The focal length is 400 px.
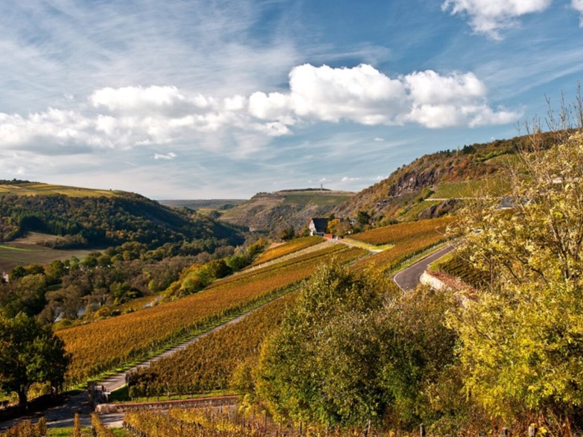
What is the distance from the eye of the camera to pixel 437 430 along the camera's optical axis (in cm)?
1344

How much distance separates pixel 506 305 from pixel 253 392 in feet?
55.5

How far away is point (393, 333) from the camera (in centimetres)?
1782

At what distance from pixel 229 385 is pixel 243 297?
1159 inches

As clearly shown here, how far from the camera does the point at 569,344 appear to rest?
38.2ft

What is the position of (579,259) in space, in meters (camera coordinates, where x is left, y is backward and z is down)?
(-9.06, -12.26, 1.31)

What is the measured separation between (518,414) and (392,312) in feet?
22.4

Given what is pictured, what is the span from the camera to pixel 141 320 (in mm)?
56533

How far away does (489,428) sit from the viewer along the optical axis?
12.8m

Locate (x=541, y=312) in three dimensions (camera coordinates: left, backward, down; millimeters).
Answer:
(-7166, -11201, 2690)

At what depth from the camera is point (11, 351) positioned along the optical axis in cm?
3093

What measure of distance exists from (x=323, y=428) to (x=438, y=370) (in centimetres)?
539

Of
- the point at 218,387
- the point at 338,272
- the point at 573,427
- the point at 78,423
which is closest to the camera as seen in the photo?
the point at 573,427

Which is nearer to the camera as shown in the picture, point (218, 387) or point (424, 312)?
point (424, 312)

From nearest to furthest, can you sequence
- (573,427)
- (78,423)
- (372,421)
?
(573,427)
(372,421)
(78,423)

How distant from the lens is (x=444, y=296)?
22708mm

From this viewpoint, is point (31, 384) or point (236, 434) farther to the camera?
point (31, 384)

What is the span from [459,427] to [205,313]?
44.2 metres

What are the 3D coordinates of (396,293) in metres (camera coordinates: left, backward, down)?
(-8.03, -30.15, 5.69)

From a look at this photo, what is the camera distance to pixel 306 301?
82.3 ft

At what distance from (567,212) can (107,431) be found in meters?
20.6

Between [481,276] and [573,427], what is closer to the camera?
[573,427]

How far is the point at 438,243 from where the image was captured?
59348 mm
